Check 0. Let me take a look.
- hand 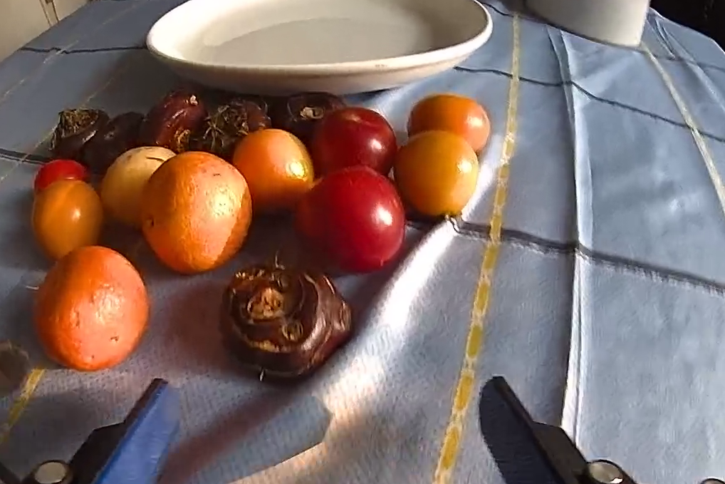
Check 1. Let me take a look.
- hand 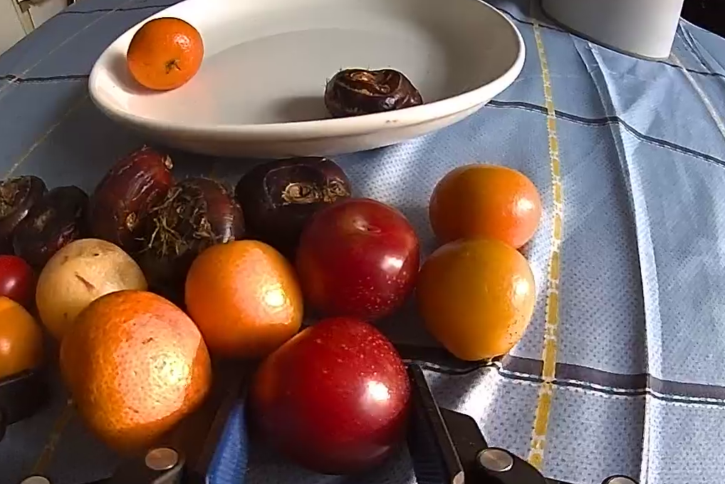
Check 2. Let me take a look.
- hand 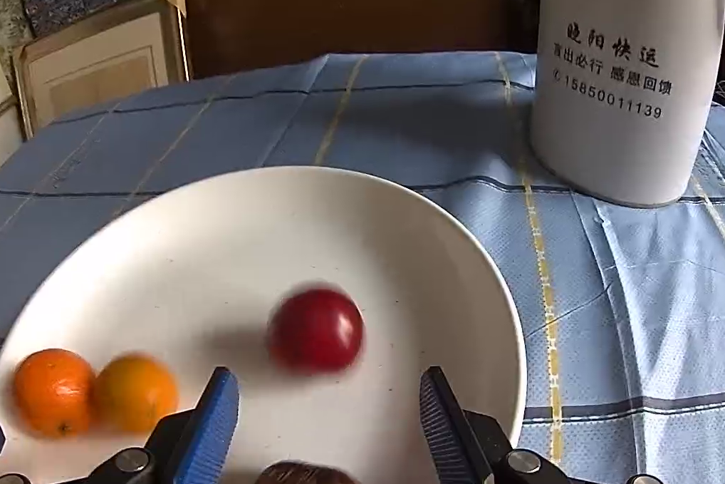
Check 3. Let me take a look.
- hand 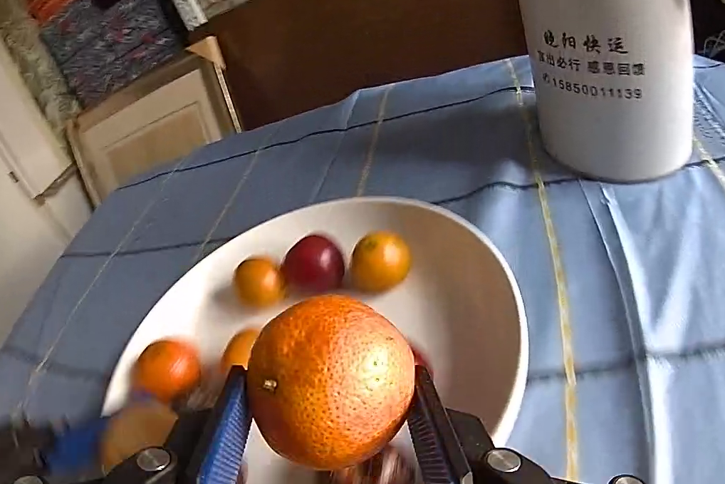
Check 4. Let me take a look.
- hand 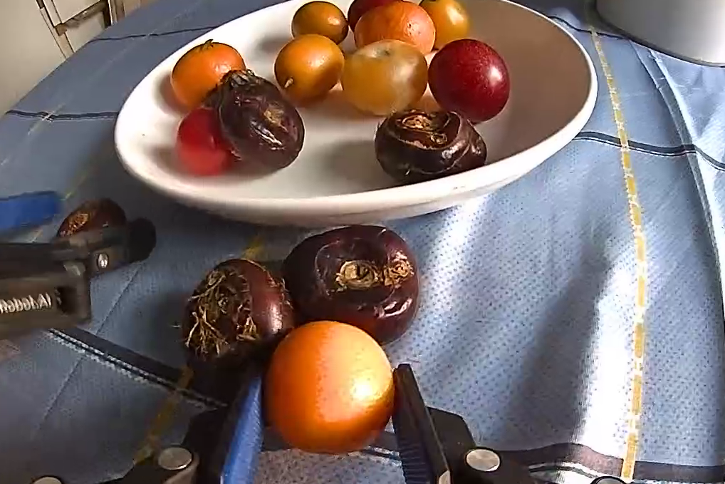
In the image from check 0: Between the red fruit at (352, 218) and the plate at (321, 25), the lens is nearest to the red fruit.
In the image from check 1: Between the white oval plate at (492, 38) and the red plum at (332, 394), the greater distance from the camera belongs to the white oval plate.
